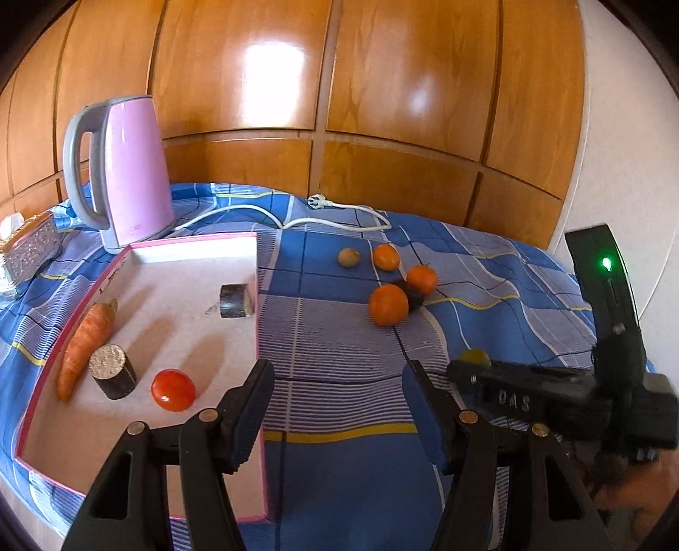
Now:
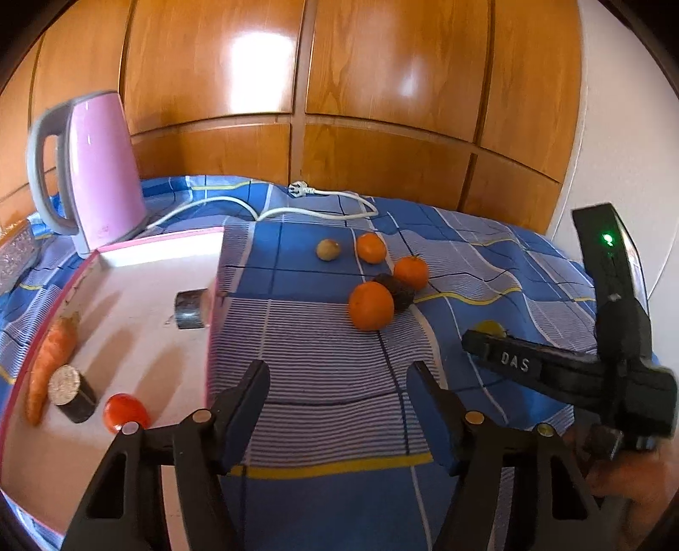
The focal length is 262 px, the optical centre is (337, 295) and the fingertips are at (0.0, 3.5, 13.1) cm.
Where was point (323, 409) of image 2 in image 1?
[349, 387]
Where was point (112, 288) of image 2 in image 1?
[146, 281]
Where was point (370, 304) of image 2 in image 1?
[388, 304]
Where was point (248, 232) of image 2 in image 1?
[275, 238]
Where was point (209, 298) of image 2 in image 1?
[249, 292]
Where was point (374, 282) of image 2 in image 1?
[392, 285]
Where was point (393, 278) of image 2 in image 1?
[405, 284]
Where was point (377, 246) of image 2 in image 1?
[391, 256]
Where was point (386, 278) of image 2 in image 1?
[400, 283]
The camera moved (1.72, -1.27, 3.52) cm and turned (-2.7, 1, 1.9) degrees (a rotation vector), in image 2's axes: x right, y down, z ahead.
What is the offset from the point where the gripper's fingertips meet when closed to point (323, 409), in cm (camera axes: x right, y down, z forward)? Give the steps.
In image 1: (349, 387)
Lens distortion: too large to triangulate
Depth ≈ 15.0 cm
Right of the camera ≈ -0.9 cm
Down from the camera ≈ 7.1 cm
Offset = (right, down, depth) − fingertips = (-0.9, 7.1, 15.0) − (0.0, 3.5, 13.1) = (-0.9, 3.6, 1.9) cm
Between the fingers? no
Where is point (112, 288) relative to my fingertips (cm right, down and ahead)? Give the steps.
In image 1: (146, 281)
Lens distortion: too large to triangulate
Depth ≈ 20.4 cm
Right of the camera ≈ -24.3 cm
Down from the camera ≈ -0.7 cm
Offset = (right, down, depth) − fingertips = (-24.3, -0.7, 20.4) − (0.0, 3.5, 13.1) = (-24.3, -4.2, 7.3) cm
Between the fingers? no
